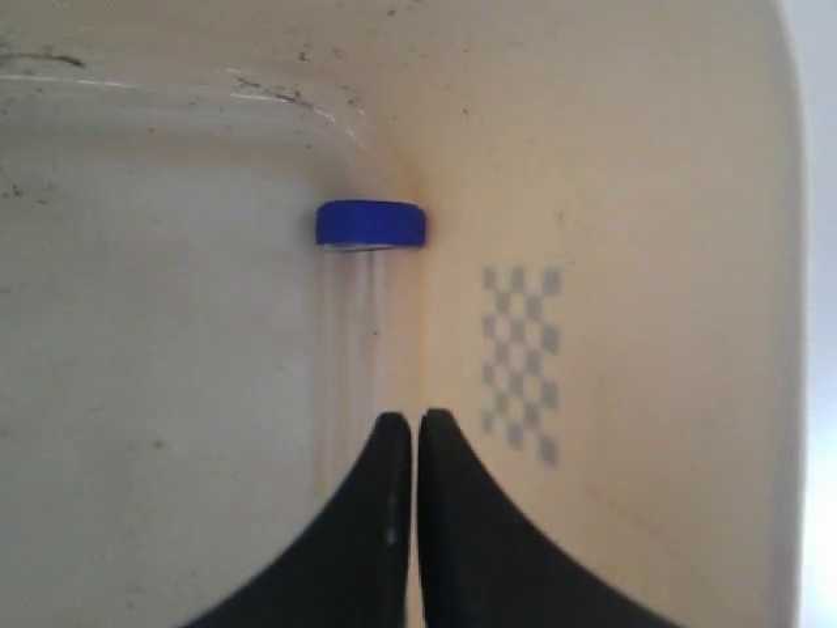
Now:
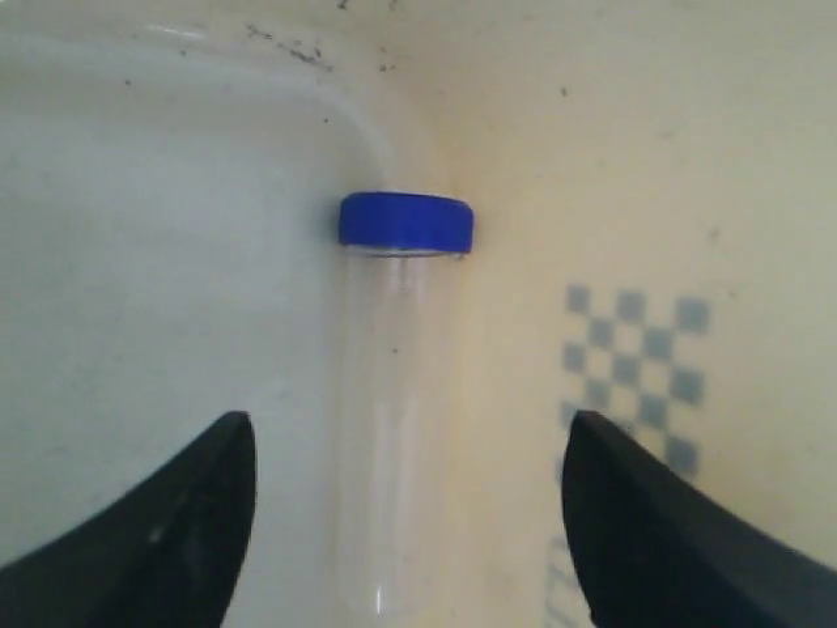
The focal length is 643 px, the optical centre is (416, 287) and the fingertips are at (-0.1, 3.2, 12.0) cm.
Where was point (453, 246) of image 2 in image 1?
[403, 241]
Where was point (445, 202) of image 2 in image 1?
[397, 205]
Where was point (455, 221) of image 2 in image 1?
[406, 220]
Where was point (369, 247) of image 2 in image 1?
[340, 246]
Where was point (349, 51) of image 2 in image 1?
[322, 90]
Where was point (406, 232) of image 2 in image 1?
[367, 231]
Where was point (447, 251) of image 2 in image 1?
[400, 245]
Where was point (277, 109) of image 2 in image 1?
[267, 140]
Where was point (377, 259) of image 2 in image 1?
[348, 254]
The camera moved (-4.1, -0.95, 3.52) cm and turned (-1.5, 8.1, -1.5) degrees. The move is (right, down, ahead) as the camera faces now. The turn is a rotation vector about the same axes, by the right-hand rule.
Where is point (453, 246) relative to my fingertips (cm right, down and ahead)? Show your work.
Same point in image 1: (403, 241)
Lens distortion: small
Corrected for the turn = (403, 241) rotated by (1.5, -8.1, 1.5) degrees = (313, 222)
Parallax in x = 313 - 453 = -140 px
Pixels from centre = 313 - 416 = -103 px
Depth = (focal length · move right - pixels from centre · move ahead) / parallax = (643 · (-4.1) - (-103) · 3.52) / (-140) = (-2636.3 - (-362.56)) / (-140) = -2273.74 / (-140) = 16.2 cm
Right of the camera = (x - centre x) · depth / focal length = (453 - 416) · 16.2 / 643 = 0.9 cm
Down from the camera = (y - centre y) · depth / focal length = (246 - 287) · 16.2 / 643 = -1.0 cm
Offset = (right, down, depth) - fingertips = (0.9, -1.0, 16.2) - (-0.1, 3.2, 12.0) = (1.0, -4.2, 4.2) cm
Would closing now pinch that exact spot? no
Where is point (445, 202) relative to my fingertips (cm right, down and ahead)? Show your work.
Same point in image 1: (397, 205)
Lens distortion: small
Corrected for the turn = (397, 205) rotated by (1.5, -8.1, 1.5) degrees = (307, 185)
Parallax in x = 307 - 445 = -138 px
Pixels from centre = 307 - 416 = -109 px
Depth = (focal length · move right - pixels from centre · move ahead) / parallax = (643 · (-4.1) - (-109) · 3.52) / (-138) = (-2636.3 - (-383.68)) / (-138) = -2252.62 / (-138) = 16.3 cm
Right of the camera = (x - centre x) · depth / focal length = (445 - 416) · 16.3 / 643 = 0.7 cm
Down from the camera = (y - centre y) · depth / focal length = (202 - 287) · 16.3 / 643 = -2.2 cm
Offset = (right, down, depth) - fingertips = (0.7, -2.2, 16.3) - (-0.1, 3.2, 12.0) = (0.8, -5.4, 4.3) cm
Would closing now pinch that exact spot? no
